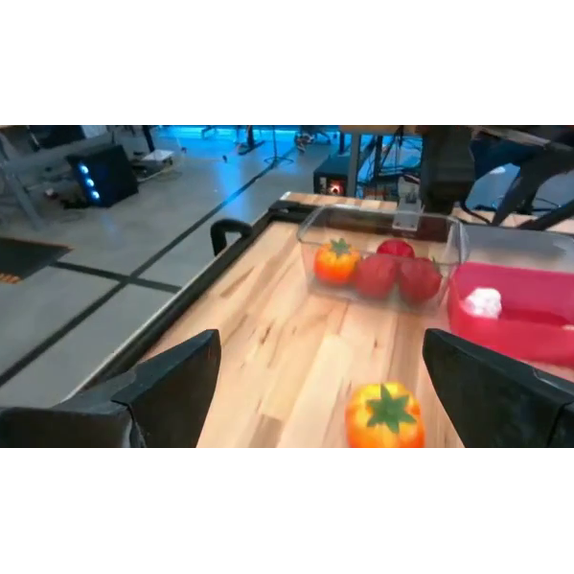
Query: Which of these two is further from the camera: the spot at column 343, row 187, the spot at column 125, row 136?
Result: The spot at column 125, row 136 is deeper.
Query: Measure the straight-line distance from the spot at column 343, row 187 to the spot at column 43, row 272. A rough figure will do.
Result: It's about 218 centimeters.
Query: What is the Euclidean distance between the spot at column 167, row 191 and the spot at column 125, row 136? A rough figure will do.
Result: ~193 centimeters
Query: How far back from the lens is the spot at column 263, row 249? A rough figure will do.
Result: Its depth is about 65 centimeters.
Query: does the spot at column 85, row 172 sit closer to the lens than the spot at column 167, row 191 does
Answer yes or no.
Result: yes
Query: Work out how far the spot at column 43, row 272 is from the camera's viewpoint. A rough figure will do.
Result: About 221 centimeters.
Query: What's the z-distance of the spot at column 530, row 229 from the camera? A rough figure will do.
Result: Somewhere near 55 centimeters.
